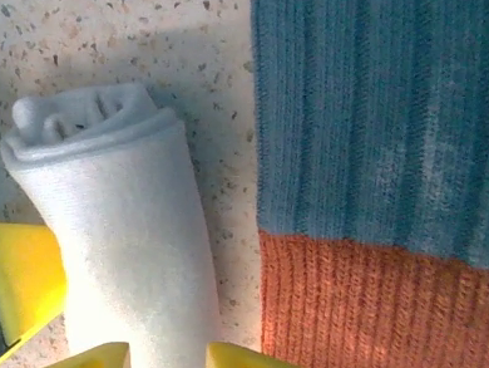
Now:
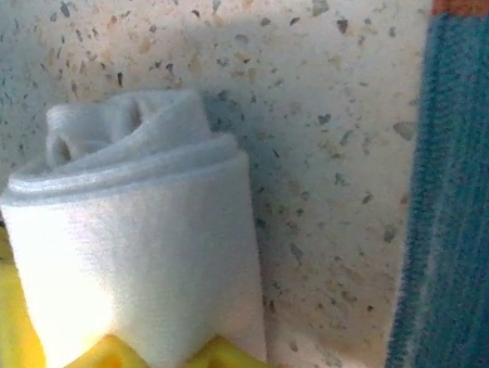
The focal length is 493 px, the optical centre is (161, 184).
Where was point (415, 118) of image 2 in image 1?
[255, 58]
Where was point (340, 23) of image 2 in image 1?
[205, 3]
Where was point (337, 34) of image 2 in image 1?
[204, 10]
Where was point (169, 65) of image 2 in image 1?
[93, 45]
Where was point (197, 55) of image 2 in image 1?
[113, 35]
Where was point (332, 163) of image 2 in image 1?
[210, 96]
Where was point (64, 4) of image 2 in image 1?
[4, 6]
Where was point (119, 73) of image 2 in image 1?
[55, 55]
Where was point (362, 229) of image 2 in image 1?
[234, 136]
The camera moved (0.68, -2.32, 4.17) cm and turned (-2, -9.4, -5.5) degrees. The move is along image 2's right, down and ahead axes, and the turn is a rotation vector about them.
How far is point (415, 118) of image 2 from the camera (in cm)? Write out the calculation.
Match in image 1: (255, 58)
Lens distortion: small
With the camera's turn undone = (255, 58) rotated by (2, 9.4, 5.5) degrees = (357, 47)
Parallax in y = 47 - 118 = -71 px
Pixels from centre = 47 - 184 = -137 px
Depth = (focal length * move down - pixels from centre * move ahead) / parallax = (493 * (-2.32) - (-137) * 4.17) / (-71) = (-1143.76 - (-571.29)) / (-71) = -572.47 / (-71) = 8.1 cm
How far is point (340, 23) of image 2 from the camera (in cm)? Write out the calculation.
Match in image 1: (205, 3)
Lens distortion: small
With the camera's turn undone = (205, 3) rotated by (2, 9.4, 5.5) degrees = (309, -14)
Parallax in y = -14 - 23 = -37 px
Pixels from centre = -14 - 184 = -198 px
Depth = (focal length * move down - pixels from centre * move ahead) / parallax = (493 * (-2.32) - (-198) * 4.17) / (-37) = (-1143.76 - (-825.66)) / (-37) = -318.1 / (-37) = 8.6 cm
